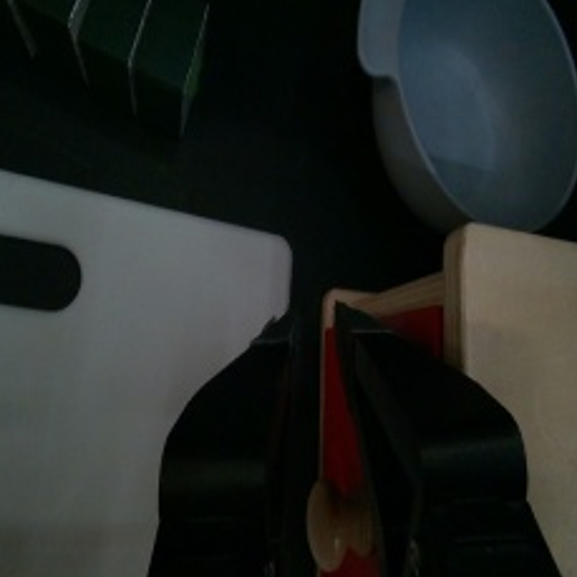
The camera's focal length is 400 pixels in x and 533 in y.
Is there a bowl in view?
Yes, at the top right.
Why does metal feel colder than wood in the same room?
Metal conducts heat away from your hand faster than wood does.
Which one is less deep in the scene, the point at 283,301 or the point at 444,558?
The point at 444,558.
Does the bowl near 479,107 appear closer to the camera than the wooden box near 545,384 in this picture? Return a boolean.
False
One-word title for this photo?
Gripper
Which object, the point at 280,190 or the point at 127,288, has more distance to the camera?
The point at 280,190.
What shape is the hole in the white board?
It is a long slot with rounded ends.
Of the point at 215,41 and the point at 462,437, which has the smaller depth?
The point at 462,437.
